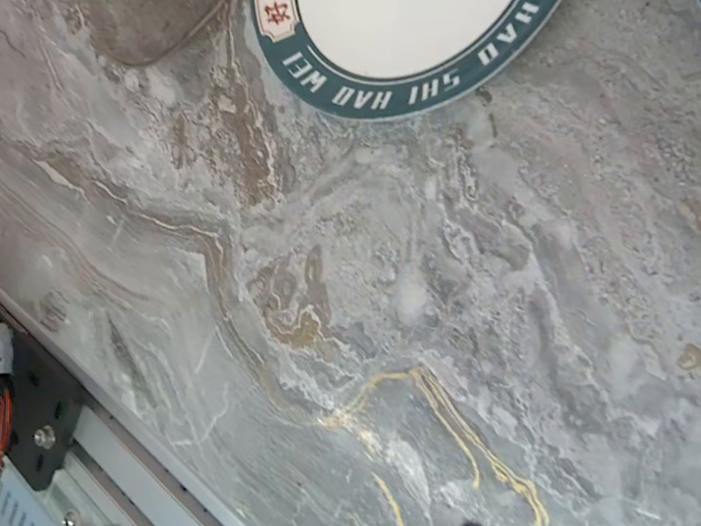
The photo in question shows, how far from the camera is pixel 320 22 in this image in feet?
1.11

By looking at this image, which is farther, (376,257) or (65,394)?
(65,394)

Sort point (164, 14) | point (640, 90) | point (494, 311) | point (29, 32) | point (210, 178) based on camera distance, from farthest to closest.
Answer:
point (29, 32)
point (164, 14)
point (210, 178)
point (494, 311)
point (640, 90)

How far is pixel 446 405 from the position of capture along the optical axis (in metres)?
0.30

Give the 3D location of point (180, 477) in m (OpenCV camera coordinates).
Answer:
(-0.096, 0.110, 0.374)

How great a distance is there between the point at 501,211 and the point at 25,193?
362 mm

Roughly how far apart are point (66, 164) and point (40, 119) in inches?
2.05

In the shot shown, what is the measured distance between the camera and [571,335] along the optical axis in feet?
0.90

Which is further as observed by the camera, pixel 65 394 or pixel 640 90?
pixel 65 394

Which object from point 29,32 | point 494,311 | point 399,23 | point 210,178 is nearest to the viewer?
point 494,311

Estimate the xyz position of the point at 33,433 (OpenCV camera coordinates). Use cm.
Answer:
(-21.1, 10.4, 43.1)

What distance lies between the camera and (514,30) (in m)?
0.28

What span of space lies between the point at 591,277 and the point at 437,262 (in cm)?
6.5

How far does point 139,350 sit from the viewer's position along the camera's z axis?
0.40m

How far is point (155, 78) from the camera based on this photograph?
411 mm

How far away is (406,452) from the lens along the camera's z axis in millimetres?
307

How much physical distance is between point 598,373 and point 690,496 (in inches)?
1.81

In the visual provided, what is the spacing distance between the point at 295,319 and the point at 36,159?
265 millimetres

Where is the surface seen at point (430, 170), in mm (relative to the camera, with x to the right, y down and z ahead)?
(36, -42, 310)

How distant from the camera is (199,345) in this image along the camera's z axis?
373 millimetres

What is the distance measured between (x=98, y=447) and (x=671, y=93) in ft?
1.18

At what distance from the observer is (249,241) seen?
1.182 ft

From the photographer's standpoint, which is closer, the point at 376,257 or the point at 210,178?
the point at 376,257
